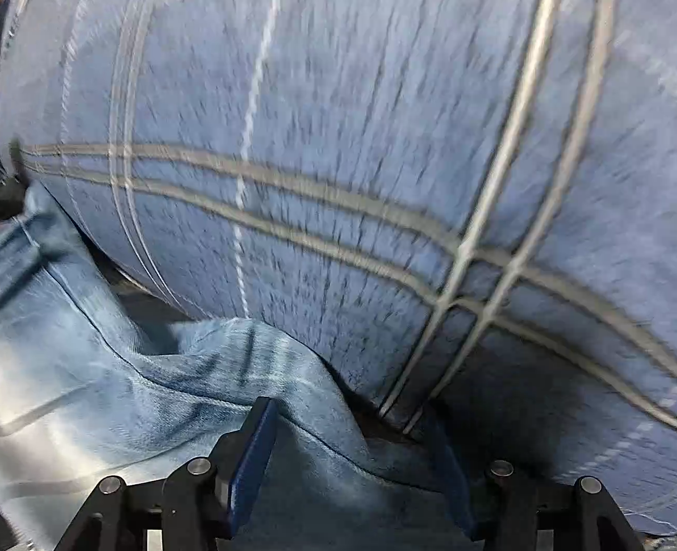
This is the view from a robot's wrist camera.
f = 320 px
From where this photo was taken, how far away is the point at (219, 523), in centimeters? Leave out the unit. 5.6
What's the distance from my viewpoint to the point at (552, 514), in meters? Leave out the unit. 0.053
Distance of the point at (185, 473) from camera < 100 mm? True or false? true
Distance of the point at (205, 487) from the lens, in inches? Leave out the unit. 2.5
